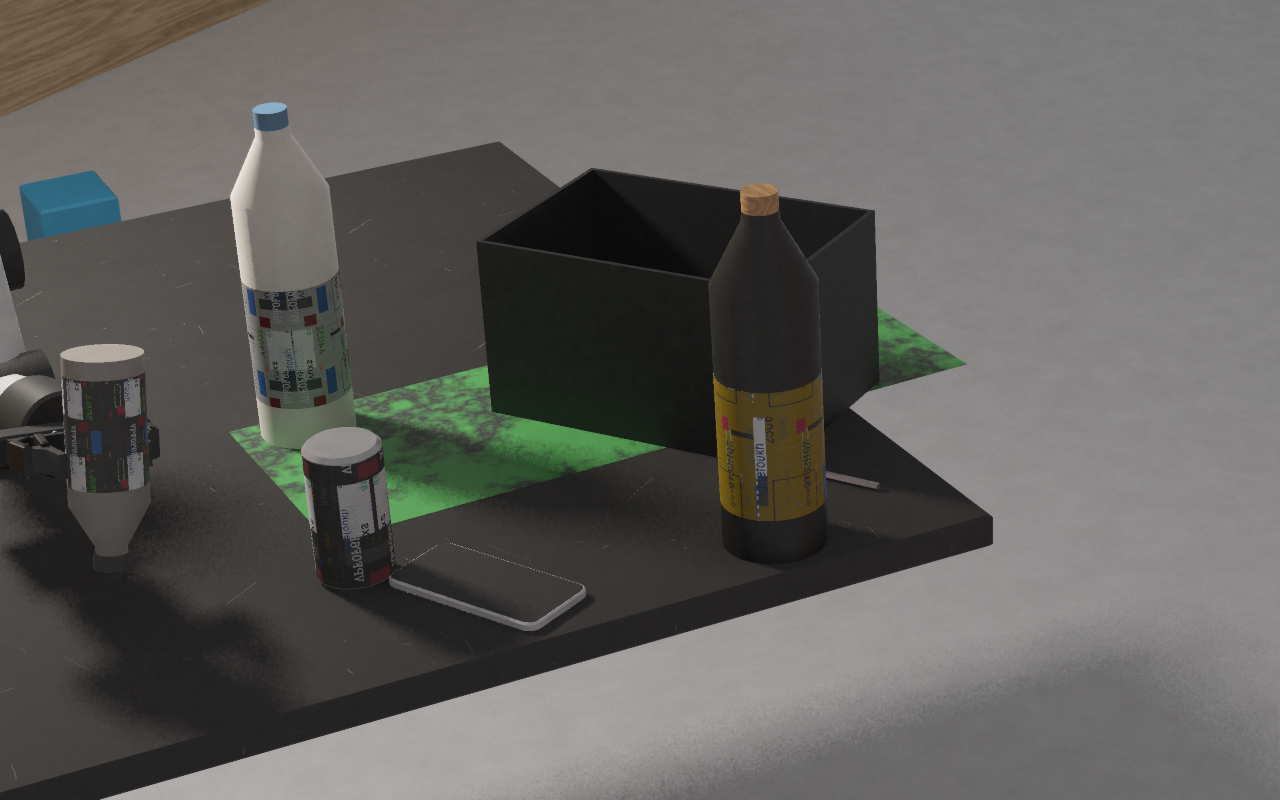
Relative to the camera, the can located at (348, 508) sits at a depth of 2.30 metres.
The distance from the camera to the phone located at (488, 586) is 2.31 metres.
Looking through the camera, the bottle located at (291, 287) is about 2.52 metres away.
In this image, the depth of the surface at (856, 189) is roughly 5.59 metres.
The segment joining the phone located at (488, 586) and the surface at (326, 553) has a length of 0.14 metres.
